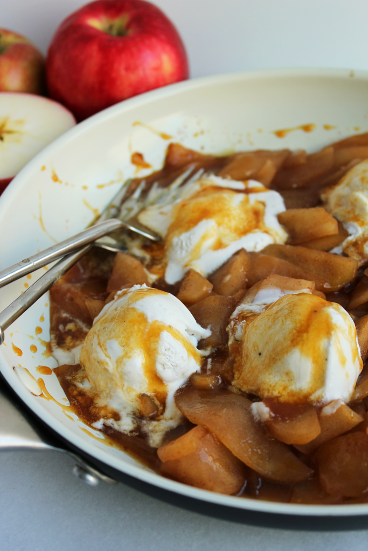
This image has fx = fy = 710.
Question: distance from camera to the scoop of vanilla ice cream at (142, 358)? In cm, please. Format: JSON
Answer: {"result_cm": 29.8}

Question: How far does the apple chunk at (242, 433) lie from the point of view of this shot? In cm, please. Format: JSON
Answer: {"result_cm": 28.2}

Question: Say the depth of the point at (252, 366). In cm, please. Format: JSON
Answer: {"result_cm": 29.9}

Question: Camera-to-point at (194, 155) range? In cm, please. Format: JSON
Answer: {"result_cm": 44.2}

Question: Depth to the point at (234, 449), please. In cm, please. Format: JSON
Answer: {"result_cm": 27.9}

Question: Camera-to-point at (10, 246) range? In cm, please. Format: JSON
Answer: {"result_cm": 35.3}

